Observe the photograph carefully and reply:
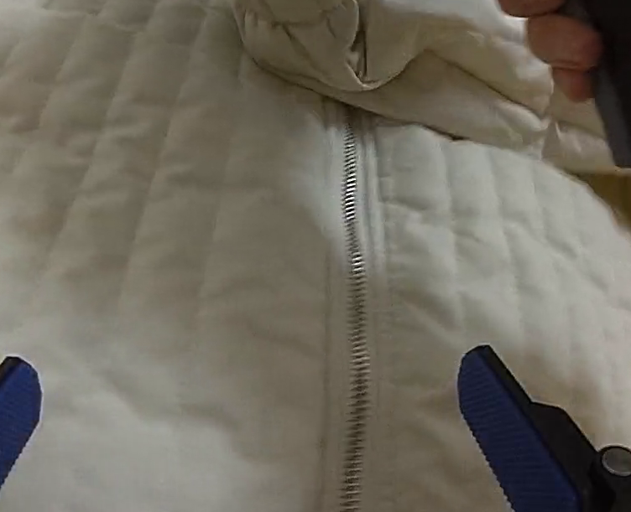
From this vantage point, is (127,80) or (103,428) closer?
(103,428)

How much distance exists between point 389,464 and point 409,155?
122 mm

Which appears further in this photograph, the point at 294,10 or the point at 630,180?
the point at 630,180

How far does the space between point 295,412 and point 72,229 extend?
8.6cm

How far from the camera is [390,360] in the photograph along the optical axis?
0.150 meters

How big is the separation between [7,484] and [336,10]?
0.635 ft

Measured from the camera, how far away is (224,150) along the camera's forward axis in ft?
0.597

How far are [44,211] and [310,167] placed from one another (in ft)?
0.314

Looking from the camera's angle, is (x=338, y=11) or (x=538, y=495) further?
(x=338, y=11)

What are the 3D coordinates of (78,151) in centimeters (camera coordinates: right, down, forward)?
(-8.1, -3.5, 16.1)

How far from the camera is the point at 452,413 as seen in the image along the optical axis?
0.467ft

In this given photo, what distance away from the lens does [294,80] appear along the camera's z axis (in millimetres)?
208

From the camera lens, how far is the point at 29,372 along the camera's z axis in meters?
0.096

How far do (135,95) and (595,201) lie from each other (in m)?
0.217

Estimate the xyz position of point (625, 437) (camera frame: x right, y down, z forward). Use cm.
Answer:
(12.4, 7.3, 16.8)

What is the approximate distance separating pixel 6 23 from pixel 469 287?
0.213 m

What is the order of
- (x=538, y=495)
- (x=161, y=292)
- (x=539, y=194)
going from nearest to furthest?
1. (x=538, y=495)
2. (x=161, y=292)
3. (x=539, y=194)

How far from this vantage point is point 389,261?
0.170m

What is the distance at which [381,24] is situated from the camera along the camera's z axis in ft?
0.605

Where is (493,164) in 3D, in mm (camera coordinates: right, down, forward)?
(80, -39, 218)

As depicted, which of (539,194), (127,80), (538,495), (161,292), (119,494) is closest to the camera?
(538,495)

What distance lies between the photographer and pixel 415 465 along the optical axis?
0.433 feet

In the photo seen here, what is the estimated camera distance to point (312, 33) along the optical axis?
0.192 m
